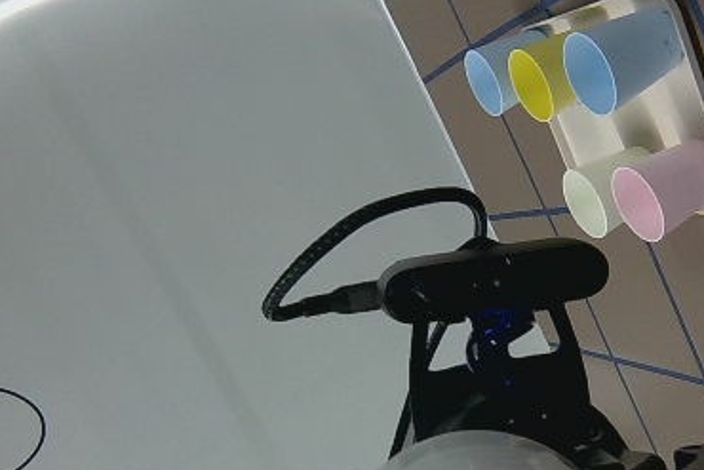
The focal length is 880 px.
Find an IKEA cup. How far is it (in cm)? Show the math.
Location: (659, 191)
Endpoints: (657, 152), (684, 221)
Size in pixels = √((684 - 657)² + (221 - 152)²) = 74 px
Real size ≈ 6.7 cm
Depth = focal length · real size / size in pixels = 880 · 6.7 / 74 = 79.7 cm
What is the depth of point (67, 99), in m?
1.503
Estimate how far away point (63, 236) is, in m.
1.543
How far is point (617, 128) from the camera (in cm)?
93.8
